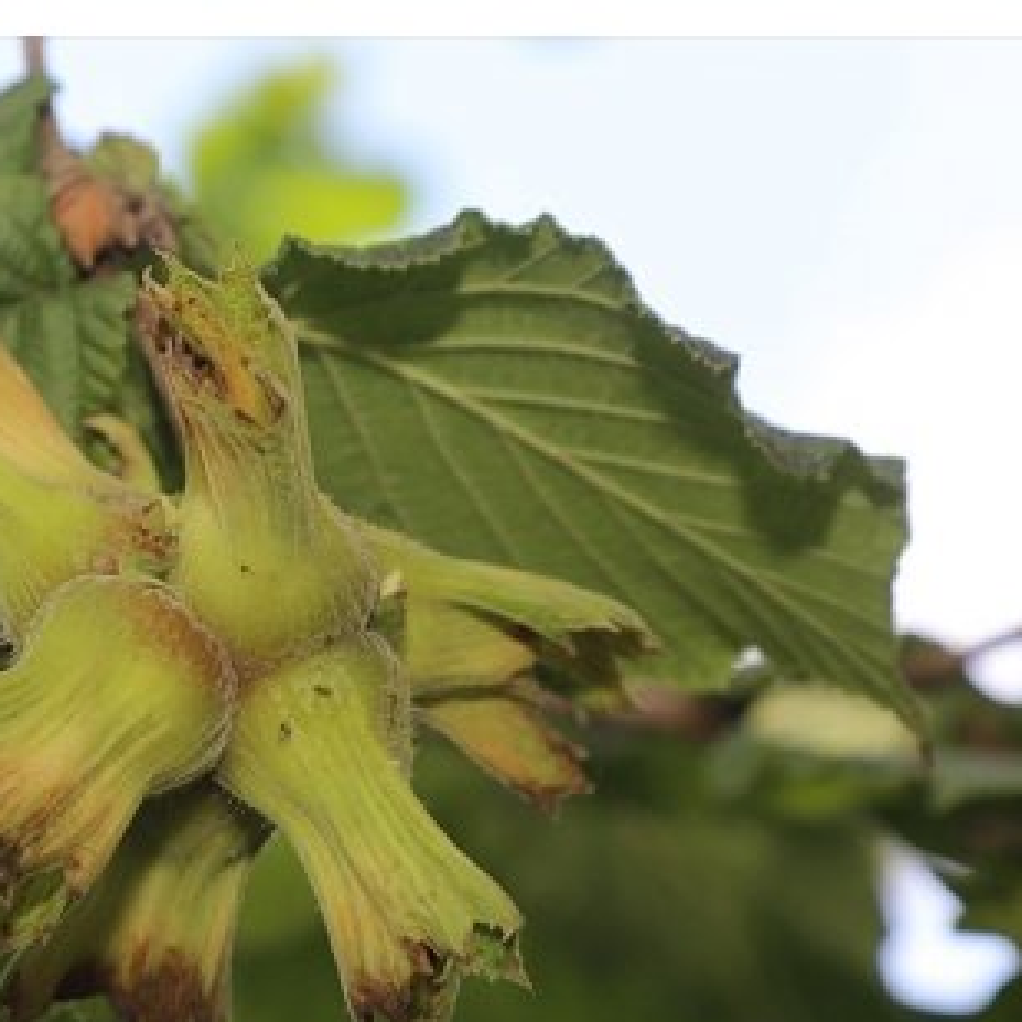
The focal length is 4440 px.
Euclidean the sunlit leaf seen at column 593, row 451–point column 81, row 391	5.8 cm
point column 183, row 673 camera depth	39.2 cm
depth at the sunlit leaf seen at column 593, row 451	46.4 cm
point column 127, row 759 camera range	38.8 cm
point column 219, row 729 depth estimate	39.5 cm
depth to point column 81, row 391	44.3 cm
